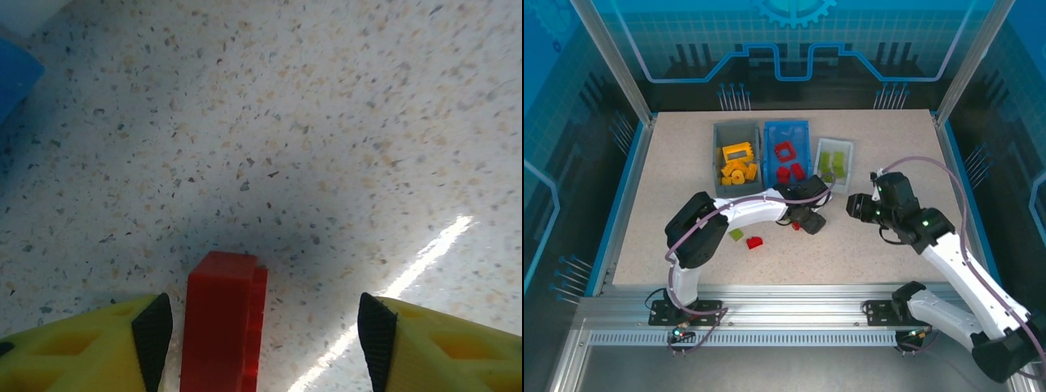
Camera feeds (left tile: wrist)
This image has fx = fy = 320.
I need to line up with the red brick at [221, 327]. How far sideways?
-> 13 millimetres to the left.
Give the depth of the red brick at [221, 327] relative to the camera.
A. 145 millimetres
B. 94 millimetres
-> B. 94 millimetres
